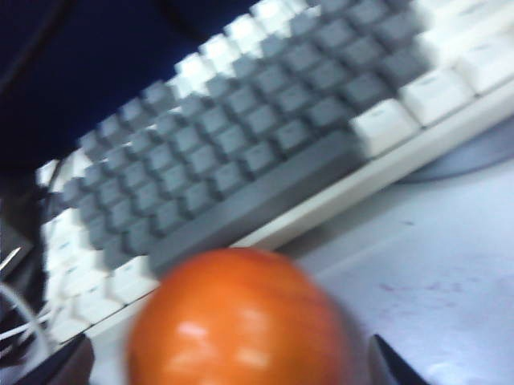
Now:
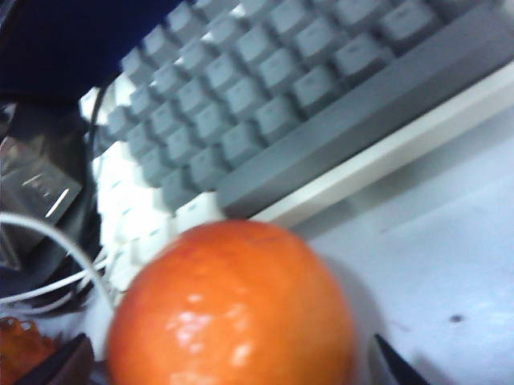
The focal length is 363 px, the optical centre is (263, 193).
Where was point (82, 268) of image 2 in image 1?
[26, 321]
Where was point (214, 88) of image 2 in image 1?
[155, 169]
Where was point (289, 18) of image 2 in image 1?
[214, 122]
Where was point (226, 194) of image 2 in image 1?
[157, 257]
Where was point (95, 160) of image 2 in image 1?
[48, 222]
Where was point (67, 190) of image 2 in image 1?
[19, 248]
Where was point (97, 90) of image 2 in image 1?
[56, 161]
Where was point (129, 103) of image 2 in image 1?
[83, 175]
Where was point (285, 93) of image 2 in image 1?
[208, 178]
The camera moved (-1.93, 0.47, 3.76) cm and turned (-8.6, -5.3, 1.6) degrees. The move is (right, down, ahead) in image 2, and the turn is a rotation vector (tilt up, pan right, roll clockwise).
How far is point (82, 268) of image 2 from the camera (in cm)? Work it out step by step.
Match in image 1: (26, 321)
Lens distortion: small
Corrected for the turn = (26, 321) rotated by (8.6, 5.3, -1.6) degrees = (82, 263)
Disparity in y = 263 − 268 = -5 px, too small to triangulate
Depth ≈ 20.6 cm
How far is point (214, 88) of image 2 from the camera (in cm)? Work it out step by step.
Match in image 1: (155, 169)
Lens distortion: small
Corrected for the turn = (155, 169) rotated by (8.6, 5.3, -1.6) degrees = (188, 117)
Disparity in y = 117 − 88 = 29 px
Pixels from centre = 117 − 193 = -76 px
Depth = (focal length × move down − pixels from centre × move ahead) ÷ disparity = (363 × 0.47 − (-76) × 3.76) ÷ 29 = (170.61 − (-285.76)) ÷ 29 = 456.37 ÷ 29 = 15.7 cm
